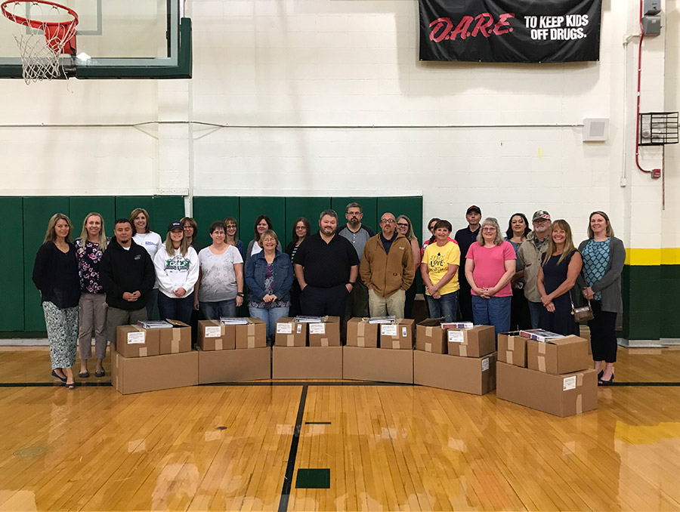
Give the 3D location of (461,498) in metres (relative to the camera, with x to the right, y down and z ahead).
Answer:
(0.62, 1.23, 2.79)

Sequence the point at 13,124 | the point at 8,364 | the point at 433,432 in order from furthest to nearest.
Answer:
1. the point at 13,124
2. the point at 8,364
3. the point at 433,432

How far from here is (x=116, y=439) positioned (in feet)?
11.9

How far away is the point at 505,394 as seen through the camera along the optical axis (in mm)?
4473

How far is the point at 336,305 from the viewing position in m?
5.47

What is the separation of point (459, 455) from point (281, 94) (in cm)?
510

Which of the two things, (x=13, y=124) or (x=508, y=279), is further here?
(x=13, y=124)

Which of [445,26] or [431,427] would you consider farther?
[445,26]

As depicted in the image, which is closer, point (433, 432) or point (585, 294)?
point (433, 432)

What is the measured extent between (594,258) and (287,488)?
3.37 meters

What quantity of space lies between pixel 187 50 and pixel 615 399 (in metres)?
4.87

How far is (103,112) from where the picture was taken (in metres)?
6.95

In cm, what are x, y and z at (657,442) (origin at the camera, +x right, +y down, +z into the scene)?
(206, 121, 356)

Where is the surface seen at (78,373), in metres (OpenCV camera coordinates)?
(-2.55, 1.15, 5.36)

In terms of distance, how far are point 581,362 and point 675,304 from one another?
3585mm

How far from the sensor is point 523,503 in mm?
2730

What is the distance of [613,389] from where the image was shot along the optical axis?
4.83m

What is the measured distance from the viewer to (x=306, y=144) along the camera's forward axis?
275 inches

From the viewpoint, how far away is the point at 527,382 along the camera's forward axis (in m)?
4.29

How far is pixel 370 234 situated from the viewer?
20.0 ft

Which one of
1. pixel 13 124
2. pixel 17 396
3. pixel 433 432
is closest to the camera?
pixel 433 432

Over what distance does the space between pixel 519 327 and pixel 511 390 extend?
4.53ft

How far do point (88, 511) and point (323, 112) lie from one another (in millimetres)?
5382
